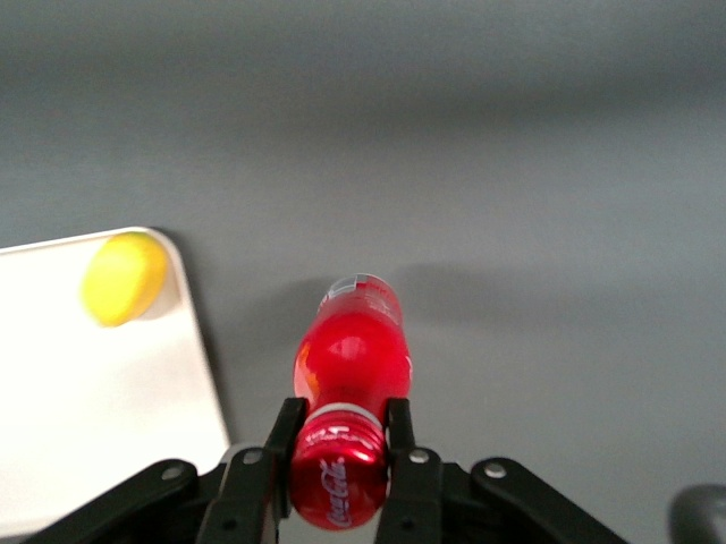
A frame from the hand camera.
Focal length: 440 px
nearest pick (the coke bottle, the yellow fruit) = The coke bottle.
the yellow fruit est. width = 7.3 centimetres.
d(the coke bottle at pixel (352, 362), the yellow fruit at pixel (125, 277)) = 24.5 centimetres.
